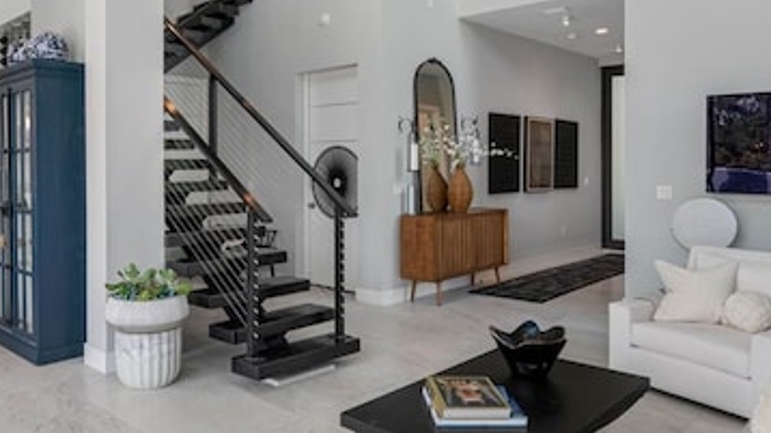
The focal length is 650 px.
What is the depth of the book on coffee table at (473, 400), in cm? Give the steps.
Opposite edges: (425, 397), (509, 398)
Actual size ≈ 29.3 cm
Size in the image = sqrt((509 - 425)^2 + (398 - 397)^2) = 84 px
Distance from the camera = focal length * actual size / size in the image = 650 * 29.3 / 84 = 226.7 cm
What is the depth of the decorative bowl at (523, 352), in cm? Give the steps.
Opposite edges: (491, 334), (566, 334)
Actual size ≈ 30.3 cm
Size in the image = 566 - 491 = 75 px
Distance from the camera = focal length * actual size / size in the image = 650 * 30.3 / 75 = 262.6 cm
